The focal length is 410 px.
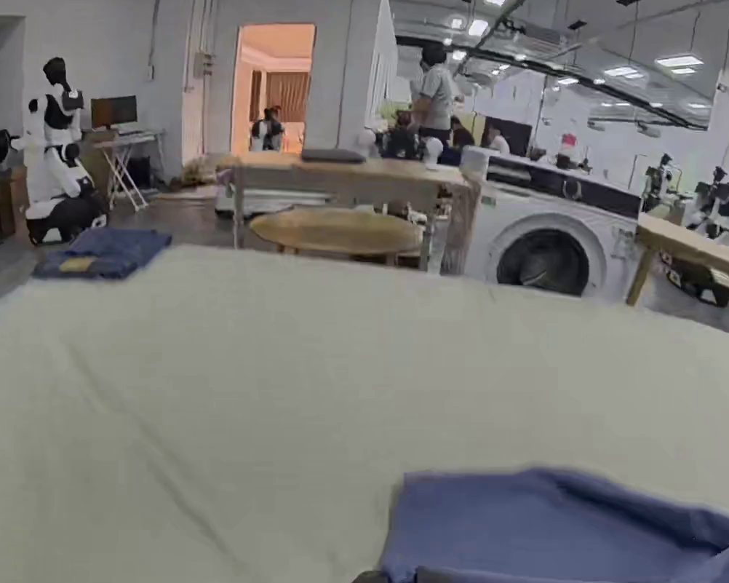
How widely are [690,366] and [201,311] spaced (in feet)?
3.06

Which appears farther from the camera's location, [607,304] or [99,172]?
[99,172]

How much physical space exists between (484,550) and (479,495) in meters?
0.06

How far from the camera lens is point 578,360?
2.043 feet

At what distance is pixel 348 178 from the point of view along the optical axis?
1.36 meters

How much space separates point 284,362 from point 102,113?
5.05m

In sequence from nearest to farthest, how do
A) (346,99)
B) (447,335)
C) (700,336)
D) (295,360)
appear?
(295,360) → (447,335) → (700,336) → (346,99)

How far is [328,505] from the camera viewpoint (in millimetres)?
317

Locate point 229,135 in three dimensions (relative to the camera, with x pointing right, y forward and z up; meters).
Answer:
(-2.017, 5.922, 2.431)

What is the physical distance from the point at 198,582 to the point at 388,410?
274mm

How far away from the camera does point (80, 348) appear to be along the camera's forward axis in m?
0.50

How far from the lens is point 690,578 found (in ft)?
0.73

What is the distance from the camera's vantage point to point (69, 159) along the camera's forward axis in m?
2.80

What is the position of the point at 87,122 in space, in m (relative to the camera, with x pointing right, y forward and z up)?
(-3.238, 4.085, 2.189)

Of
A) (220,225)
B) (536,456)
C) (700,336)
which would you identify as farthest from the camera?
(220,225)

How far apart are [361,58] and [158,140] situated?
2.95 meters

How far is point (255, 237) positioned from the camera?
5.484ft

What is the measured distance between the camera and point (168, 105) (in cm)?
503.8

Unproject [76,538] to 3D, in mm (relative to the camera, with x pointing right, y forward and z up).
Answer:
(-244, 244, -183)

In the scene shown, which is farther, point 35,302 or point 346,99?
point 346,99

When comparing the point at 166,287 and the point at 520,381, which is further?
the point at 166,287

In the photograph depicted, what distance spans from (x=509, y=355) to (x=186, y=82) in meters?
5.95

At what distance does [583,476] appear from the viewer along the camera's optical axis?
1.115 ft
